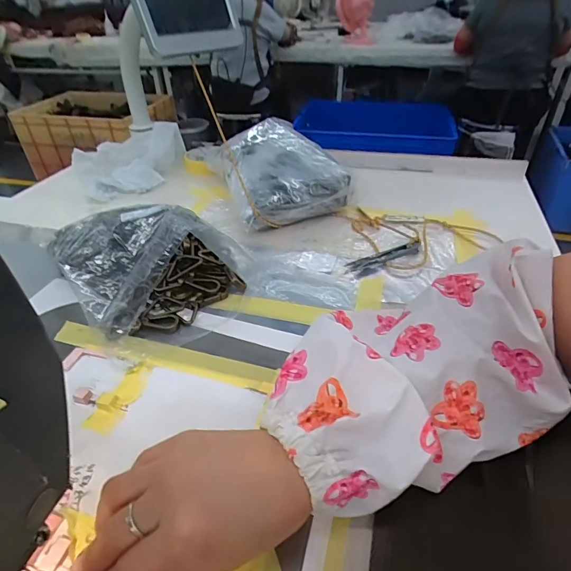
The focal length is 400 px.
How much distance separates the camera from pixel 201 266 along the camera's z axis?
422 millimetres

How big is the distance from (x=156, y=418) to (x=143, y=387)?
3.4cm

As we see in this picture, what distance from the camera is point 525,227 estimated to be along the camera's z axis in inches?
29.14

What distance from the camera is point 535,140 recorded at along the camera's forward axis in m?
2.36

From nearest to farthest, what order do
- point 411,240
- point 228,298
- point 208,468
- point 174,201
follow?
point 208,468
point 228,298
point 411,240
point 174,201

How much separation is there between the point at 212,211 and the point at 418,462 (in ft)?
1.54

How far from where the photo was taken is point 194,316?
15.16 inches

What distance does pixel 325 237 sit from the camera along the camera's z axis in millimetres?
515

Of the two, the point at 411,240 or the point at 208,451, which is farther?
the point at 411,240

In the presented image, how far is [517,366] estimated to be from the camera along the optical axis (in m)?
0.24

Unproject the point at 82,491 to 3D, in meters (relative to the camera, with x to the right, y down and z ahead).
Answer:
(-0.132, 0.134, 0.258)

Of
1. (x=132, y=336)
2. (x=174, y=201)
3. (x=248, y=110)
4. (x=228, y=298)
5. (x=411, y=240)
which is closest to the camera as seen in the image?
(x=132, y=336)

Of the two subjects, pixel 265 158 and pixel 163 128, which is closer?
pixel 265 158

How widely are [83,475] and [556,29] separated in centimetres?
283.3

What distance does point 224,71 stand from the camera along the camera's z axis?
2.19 m

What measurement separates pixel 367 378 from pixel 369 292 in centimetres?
18.8

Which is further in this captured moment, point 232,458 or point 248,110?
point 248,110

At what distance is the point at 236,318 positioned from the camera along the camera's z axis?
0.39m

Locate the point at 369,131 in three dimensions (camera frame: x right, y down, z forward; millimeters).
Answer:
(428, -787, 2030)

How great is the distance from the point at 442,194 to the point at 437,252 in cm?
25.2

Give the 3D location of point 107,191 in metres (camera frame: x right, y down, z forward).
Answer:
(-0.287, -0.151, 0.640)

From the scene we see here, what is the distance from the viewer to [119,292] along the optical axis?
1.283ft

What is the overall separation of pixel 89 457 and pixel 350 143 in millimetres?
2134
